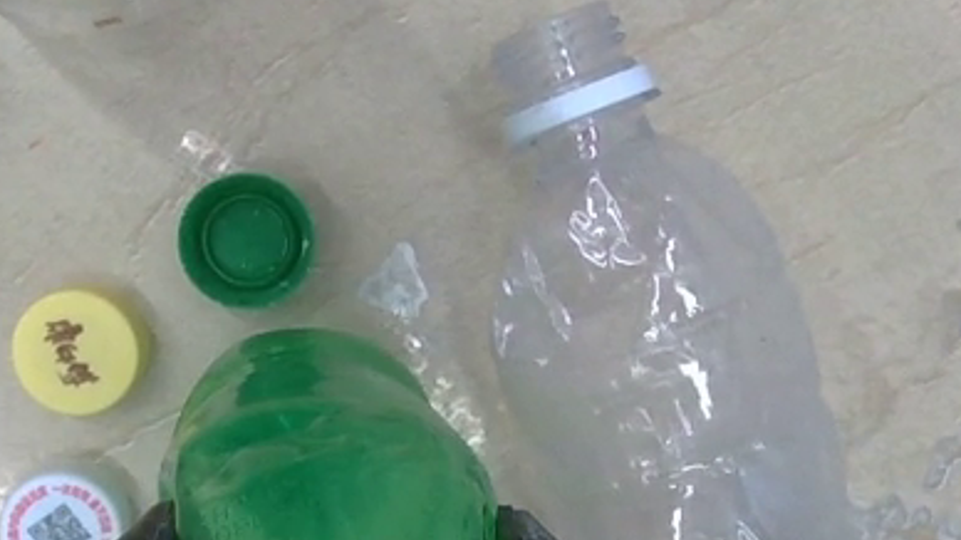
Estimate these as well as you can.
1. With x growing to the right, is centre_x minus the white cap seen at (65, 528)'s x less than zero?
No.
2. Turn the picture a quarter turn counterclockwise: would the white cap seen at (65, 528) be above or below the green cap seen at (246, 239)?
Below.
3. In a mirror-image copy of this photo, is the green cap seen at (246, 239) to the right or left of the yellow cap seen at (82, 343)?
Left.
4. Which side, left or right, should the arm veer to deliberately nudge the yellow cap seen at (82, 343)?
Left.
